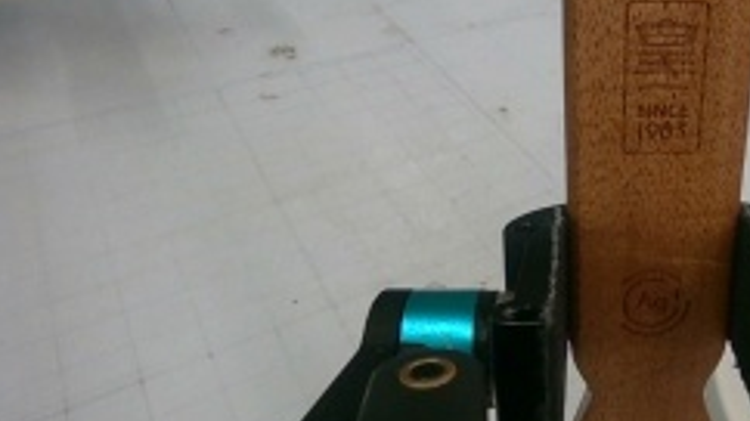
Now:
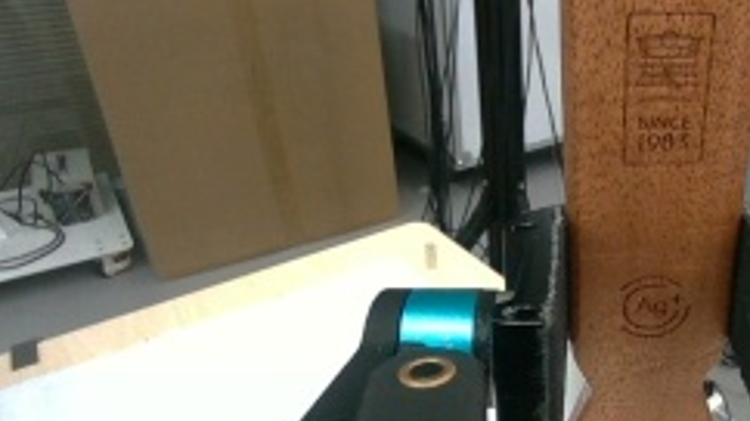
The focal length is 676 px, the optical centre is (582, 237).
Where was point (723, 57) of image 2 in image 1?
moved
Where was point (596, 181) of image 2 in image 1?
moved
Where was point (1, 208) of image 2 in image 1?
out of view
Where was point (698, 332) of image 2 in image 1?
moved
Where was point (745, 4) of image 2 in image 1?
moved
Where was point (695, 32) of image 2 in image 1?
moved
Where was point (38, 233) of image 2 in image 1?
out of view
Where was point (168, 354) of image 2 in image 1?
out of view
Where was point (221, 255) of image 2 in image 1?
out of view
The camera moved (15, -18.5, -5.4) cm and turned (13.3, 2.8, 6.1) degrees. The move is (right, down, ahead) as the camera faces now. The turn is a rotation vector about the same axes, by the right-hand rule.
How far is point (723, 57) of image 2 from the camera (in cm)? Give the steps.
In image 1: it moved, so can't triangulate
Depth by eye ≈ 8.6 cm
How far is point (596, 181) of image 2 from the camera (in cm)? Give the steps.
In image 1: it moved, so can't triangulate
Depth by eye ≈ 9.0 cm
